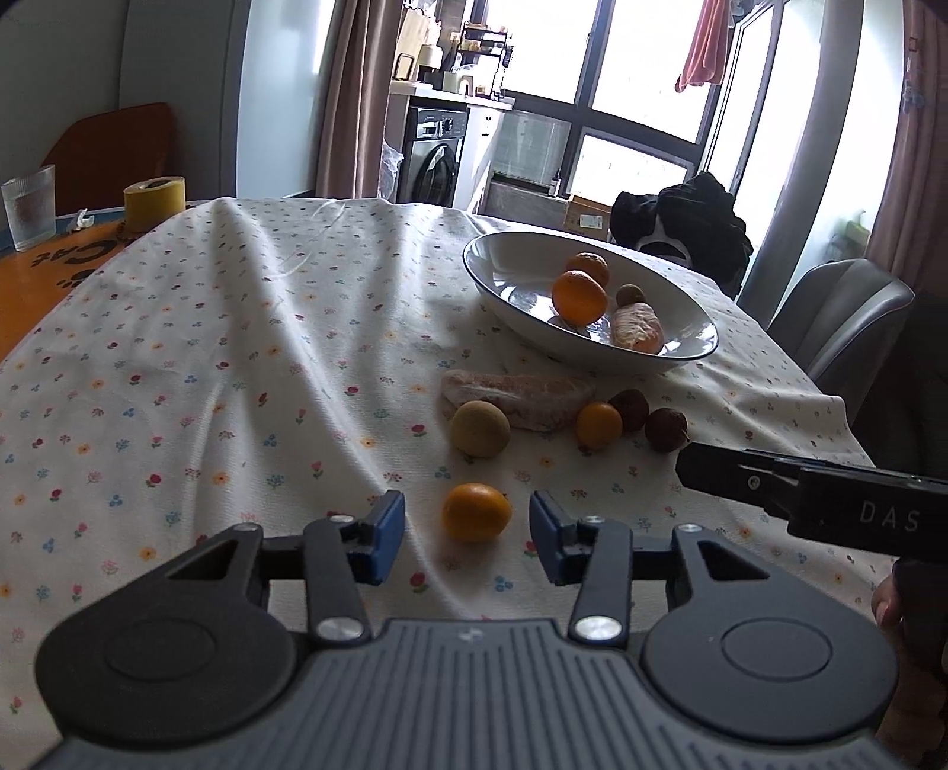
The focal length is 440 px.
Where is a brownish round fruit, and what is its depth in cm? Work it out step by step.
Location: (480, 428)
Edges: (449, 430), (510, 430)
Span in pixels = 510 - 449 = 61 px
Physical span ≈ 2.8 cm
Depth = focal length × physical span / span in pixels = 440 × 2.8 / 61 = 20.2 cm
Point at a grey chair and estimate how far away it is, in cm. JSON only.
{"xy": [842, 320], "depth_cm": 82.7}
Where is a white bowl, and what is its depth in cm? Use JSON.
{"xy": [510, 261], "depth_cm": 36.1}
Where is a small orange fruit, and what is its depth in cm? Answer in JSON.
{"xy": [477, 513], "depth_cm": 16.4}
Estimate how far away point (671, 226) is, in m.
1.104
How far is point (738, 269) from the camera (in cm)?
108.4
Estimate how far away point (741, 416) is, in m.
0.275
